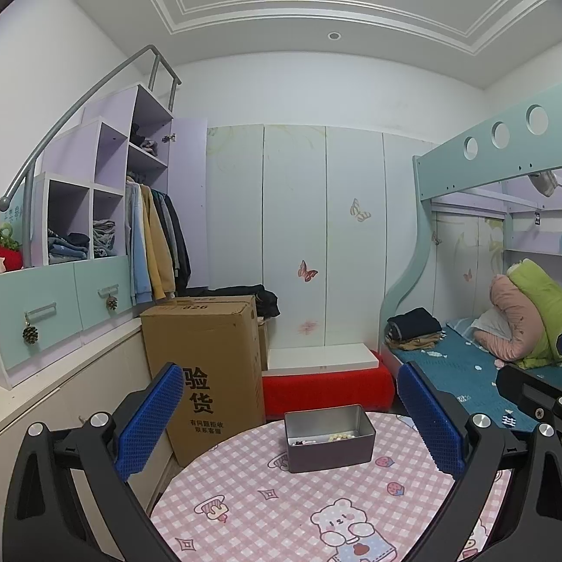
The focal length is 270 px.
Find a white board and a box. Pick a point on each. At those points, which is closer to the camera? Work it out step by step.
White board: pixel (295, 237), depth ≈ 167.1 cm
Box: pixel (318, 426), depth ≈ 46.2 cm
Compare the depths: 46.2 < 167.1
Closer to the camera: box
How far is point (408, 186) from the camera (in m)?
1.633
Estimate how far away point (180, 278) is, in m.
1.464
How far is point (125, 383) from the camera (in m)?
0.821
